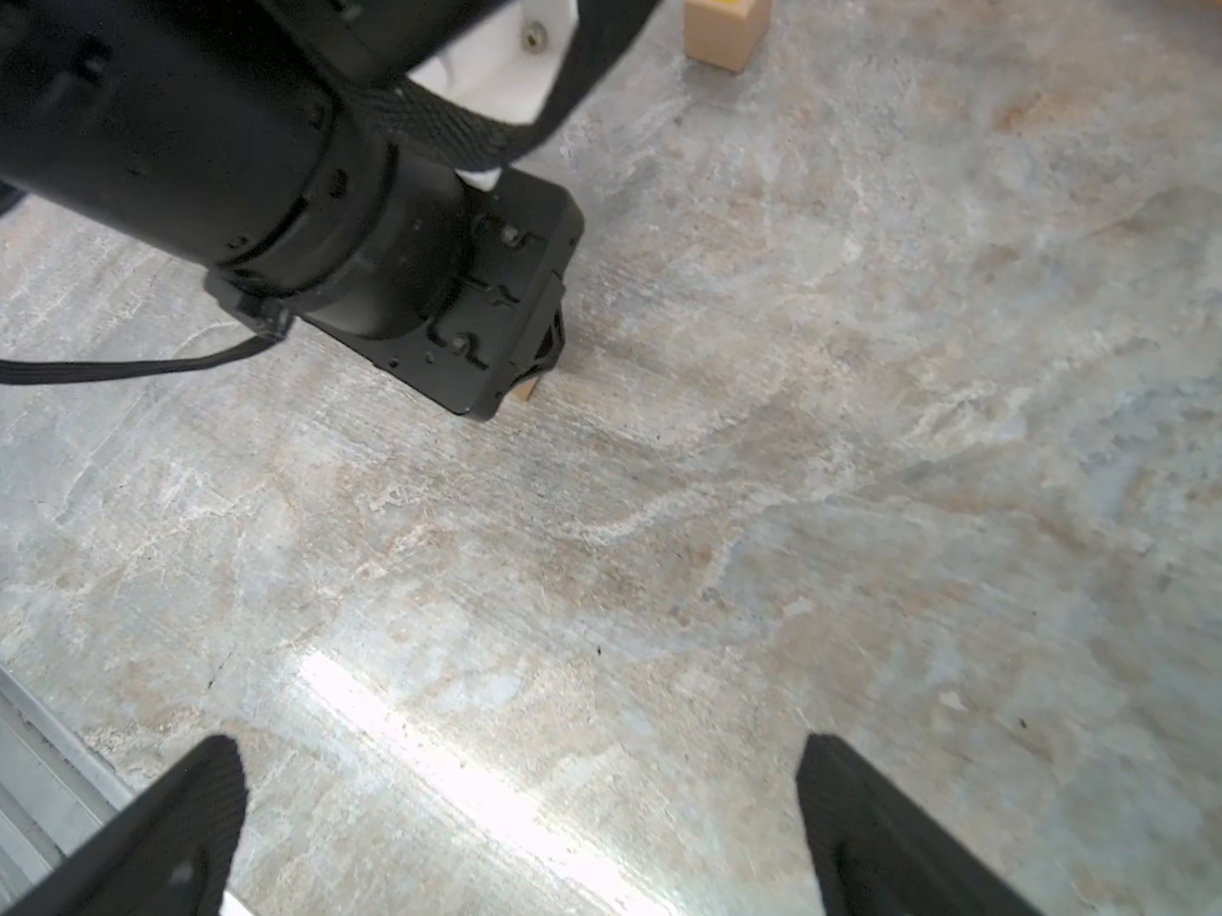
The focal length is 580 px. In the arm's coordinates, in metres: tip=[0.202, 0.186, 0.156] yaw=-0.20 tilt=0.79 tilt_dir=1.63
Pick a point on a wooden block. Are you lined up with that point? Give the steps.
Wooden block: pixel (727, 8)
Going straight down, the gripper lands at: (627, 683)
Gap right in the image ~ 0.058 m
Gap up in the image ~ 0.262 m
Image right, in the arm's axes = (cos(yaw), sin(yaw)) = (cos(-0.20), sin(-0.20)) = (0.980, -0.199)
Image up, in the arm's axes = (-sin(yaw), cos(yaw)) = (0.199, 0.980)
Move = gap right * image right + gap up * image up = 0.058 * (0.980, -0.199) + 0.262 * (0.199, 0.980) = (0.109, 0.245) m
Target = tip + move = (0.202, 0.186) + (0.109, 0.245) = (0.311, 0.431) m
Length of the move = sqrt(0.109**2 + 0.245**2) = 0.268 m
Lined up (within 0.02 m)? 0.268 >= 0.02, so no
